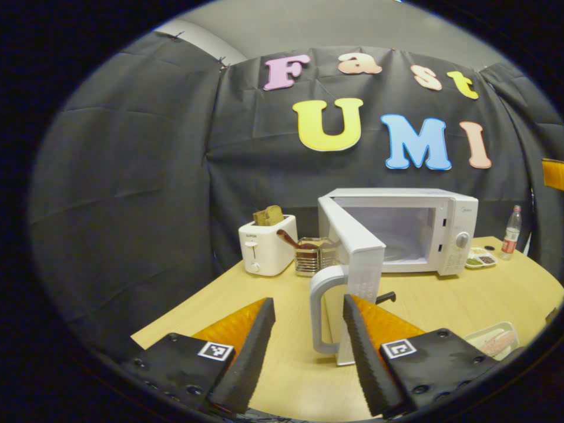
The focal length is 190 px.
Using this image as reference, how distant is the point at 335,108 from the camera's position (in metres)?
0.787

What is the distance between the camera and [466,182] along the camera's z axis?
592 mm

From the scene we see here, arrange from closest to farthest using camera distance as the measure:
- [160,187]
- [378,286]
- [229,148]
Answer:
[378,286] → [160,187] → [229,148]

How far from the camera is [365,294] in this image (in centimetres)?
14.2

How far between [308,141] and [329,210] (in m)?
0.650

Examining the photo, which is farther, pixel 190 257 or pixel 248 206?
pixel 248 206

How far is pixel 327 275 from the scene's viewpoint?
16.5 cm

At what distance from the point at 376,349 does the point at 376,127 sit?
0.954 metres

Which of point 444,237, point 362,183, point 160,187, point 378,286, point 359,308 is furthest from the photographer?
point 362,183

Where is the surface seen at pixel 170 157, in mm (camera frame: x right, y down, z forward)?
(-527, -284, 732)

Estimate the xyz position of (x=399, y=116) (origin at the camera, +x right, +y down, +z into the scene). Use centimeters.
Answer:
(55.4, -54.4, 67.2)

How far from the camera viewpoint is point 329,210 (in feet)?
1.020

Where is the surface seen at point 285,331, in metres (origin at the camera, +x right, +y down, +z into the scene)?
(-0.003, 0.282, 0.316)

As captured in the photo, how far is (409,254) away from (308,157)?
25.24 inches

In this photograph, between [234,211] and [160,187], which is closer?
[160,187]

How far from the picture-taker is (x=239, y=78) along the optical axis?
2.952ft

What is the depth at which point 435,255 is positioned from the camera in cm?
39.1

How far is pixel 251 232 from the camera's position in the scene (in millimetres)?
536

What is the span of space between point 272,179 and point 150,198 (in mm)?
584

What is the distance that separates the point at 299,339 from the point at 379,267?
0.922ft

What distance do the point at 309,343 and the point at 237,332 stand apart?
27.3 cm

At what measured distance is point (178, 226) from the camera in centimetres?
78.5

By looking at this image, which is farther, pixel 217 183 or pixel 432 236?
pixel 217 183
